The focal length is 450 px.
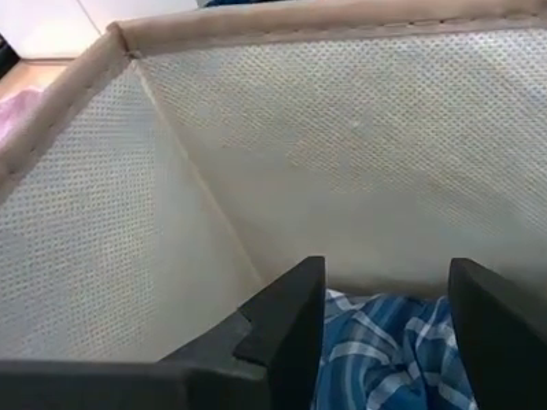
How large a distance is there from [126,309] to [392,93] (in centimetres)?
9.9

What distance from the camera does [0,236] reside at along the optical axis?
10.4 cm

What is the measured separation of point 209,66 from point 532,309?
101 mm

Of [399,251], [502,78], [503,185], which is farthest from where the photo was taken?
[399,251]

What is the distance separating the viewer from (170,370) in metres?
0.036

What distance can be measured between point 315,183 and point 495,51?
0.226 ft

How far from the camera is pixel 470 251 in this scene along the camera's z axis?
15.2 centimetres

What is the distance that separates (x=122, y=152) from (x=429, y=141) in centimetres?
8.7

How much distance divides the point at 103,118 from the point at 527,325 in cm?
11.1

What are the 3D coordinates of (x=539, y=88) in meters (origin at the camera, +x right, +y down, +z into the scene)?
(0.066, -0.029, 0.102)

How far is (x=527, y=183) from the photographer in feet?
0.402

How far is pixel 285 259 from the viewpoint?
0.188 meters

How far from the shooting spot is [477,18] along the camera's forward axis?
3.86 inches

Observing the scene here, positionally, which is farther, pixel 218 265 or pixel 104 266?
pixel 218 265

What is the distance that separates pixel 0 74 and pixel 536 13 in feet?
2.130

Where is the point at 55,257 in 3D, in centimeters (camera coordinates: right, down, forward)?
(-5.3, 1.3, 11.6)

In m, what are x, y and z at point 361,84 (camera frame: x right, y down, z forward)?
(0.024, -0.032, 0.117)

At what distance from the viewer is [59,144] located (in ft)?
0.376

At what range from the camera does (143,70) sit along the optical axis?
13.2cm

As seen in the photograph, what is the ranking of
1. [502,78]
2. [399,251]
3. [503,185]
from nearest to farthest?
[502,78]
[503,185]
[399,251]

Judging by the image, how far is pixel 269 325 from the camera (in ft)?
0.230

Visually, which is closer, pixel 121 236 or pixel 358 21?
pixel 358 21

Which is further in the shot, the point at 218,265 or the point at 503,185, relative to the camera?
the point at 218,265
